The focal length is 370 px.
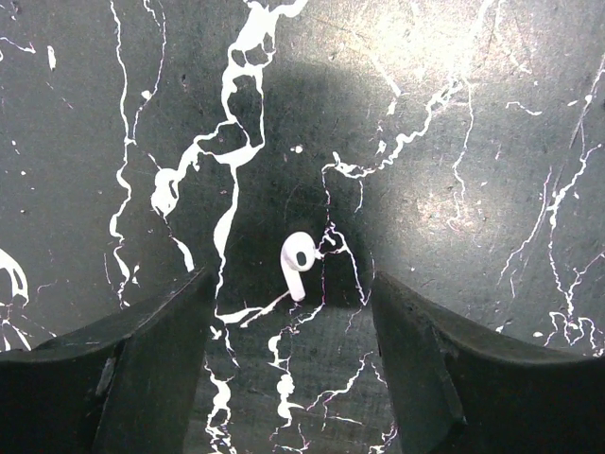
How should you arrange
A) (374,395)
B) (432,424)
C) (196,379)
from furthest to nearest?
1. (374,395)
2. (196,379)
3. (432,424)

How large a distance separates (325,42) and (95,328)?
0.115 metres

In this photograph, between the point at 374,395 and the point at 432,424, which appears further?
the point at 374,395

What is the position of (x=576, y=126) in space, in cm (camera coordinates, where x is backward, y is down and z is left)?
(-13.5, -3.8, -10.3)

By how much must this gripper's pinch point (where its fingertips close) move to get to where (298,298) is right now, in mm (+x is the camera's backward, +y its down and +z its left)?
(-14, 11, -3)

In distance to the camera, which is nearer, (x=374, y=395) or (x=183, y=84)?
(x=183, y=84)

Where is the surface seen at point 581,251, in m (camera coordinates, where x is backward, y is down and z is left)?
(-0.152, 0.009, -0.119)

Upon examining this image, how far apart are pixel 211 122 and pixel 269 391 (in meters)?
0.133

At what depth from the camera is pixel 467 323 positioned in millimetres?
90

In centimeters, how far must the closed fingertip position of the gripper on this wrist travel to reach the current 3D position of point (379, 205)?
4.6

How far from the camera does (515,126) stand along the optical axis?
136mm

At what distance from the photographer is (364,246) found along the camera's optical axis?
15.7 cm

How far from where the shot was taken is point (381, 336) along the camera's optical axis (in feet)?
0.425

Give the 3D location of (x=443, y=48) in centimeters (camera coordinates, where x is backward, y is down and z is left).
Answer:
(-12.9, -6.3, -5.2)

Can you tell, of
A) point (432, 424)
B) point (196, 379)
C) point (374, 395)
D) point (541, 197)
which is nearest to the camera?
point (432, 424)

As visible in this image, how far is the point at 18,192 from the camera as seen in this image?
15.8 centimetres

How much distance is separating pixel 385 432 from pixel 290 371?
0.206ft

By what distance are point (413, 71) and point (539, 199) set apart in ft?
0.234

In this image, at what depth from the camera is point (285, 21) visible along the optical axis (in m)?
0.129

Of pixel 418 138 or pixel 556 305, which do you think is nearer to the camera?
pixel 418 138

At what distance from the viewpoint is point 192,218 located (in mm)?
157

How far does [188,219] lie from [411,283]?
0.100 meters

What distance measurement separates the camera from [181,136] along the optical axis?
145 millimetres

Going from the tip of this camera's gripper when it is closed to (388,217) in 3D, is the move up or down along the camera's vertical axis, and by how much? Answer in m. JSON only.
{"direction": "up", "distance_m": 0.024}

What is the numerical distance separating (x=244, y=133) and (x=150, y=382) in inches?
3.68

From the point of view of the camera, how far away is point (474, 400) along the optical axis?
61mm

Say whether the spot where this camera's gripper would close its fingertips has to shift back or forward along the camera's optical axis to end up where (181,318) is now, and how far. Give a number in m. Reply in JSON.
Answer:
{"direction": "back", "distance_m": 0.041}
